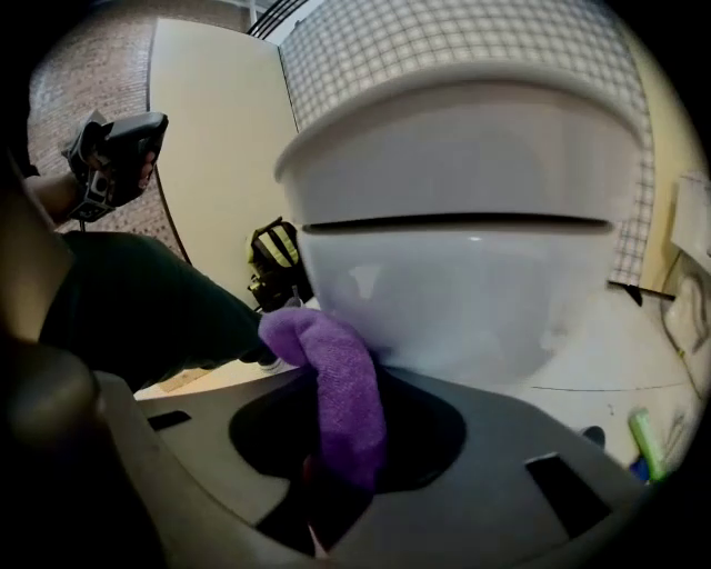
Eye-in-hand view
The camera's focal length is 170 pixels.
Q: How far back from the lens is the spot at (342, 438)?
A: 6.7 centimetres
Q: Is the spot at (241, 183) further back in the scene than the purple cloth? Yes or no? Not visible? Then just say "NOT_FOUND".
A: yes
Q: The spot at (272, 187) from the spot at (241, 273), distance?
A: 49.8 centimetres
